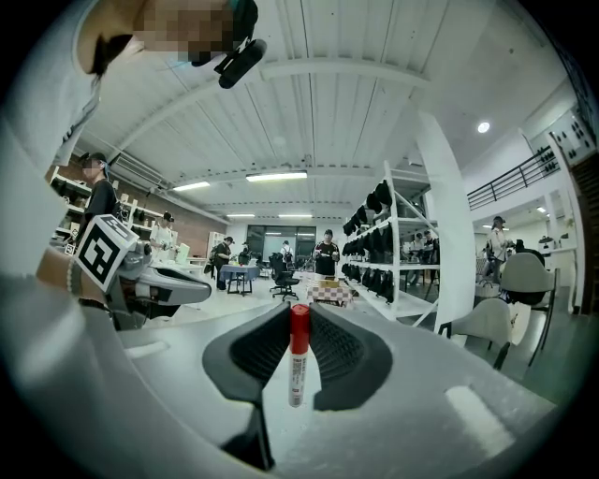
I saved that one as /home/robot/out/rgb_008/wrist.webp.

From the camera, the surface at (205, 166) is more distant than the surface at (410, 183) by 1.38m.
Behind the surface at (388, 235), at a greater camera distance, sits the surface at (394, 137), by 0.52m.
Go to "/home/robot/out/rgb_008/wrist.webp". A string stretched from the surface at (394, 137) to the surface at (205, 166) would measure 3.58m.
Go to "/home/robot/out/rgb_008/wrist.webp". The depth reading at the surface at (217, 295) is 2.92m.
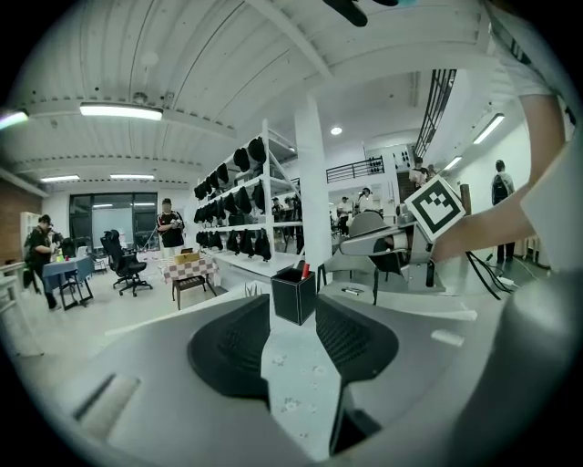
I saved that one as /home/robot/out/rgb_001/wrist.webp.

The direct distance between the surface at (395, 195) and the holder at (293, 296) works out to 3.05m.
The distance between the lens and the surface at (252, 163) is 1.37m.
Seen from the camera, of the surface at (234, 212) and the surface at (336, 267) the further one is the surface at (234, 212).
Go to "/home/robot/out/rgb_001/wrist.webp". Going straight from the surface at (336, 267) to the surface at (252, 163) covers 1.37m.
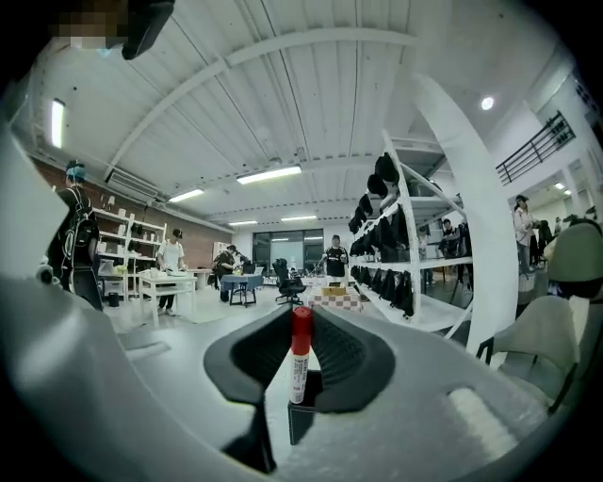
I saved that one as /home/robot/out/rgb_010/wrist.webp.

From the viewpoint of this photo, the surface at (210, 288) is 4.45m away.
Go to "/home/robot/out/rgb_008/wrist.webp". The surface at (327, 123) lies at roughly 1.64m from the camera.
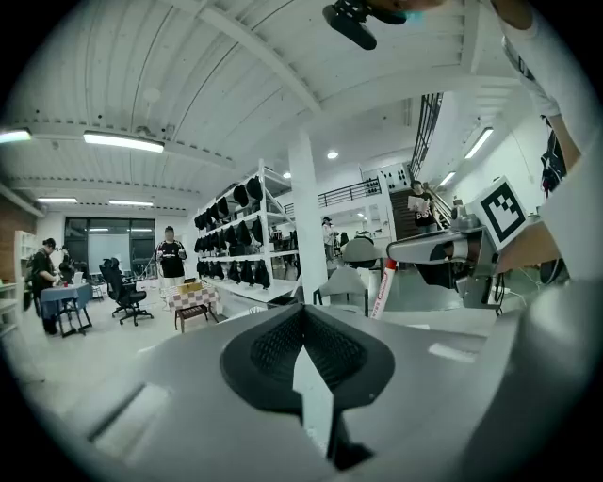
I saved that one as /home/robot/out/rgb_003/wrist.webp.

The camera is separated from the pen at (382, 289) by 0.19m.
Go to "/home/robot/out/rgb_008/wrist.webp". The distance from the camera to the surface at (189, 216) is 4.41m.
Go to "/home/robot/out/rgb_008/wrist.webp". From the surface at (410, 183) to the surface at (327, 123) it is 1.34m.
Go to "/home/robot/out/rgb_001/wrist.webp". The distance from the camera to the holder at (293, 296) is 0.31m.
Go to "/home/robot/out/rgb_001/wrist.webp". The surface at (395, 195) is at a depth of 2.36m.
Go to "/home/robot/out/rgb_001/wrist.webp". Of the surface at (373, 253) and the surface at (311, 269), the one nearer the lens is the surface at (373, 253).
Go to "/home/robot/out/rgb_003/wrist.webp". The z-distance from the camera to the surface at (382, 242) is 2.84m.
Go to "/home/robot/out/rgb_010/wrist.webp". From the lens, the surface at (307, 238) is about 4.50m away.
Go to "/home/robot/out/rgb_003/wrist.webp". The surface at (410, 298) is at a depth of 1.41m.
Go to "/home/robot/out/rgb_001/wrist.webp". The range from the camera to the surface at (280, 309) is 0.34m.
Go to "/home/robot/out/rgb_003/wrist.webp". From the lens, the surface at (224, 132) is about 1.67m away.
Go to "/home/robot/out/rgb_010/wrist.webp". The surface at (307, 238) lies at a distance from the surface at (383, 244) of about 3.53m.
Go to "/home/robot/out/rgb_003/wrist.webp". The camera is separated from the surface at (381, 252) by 1.55m.
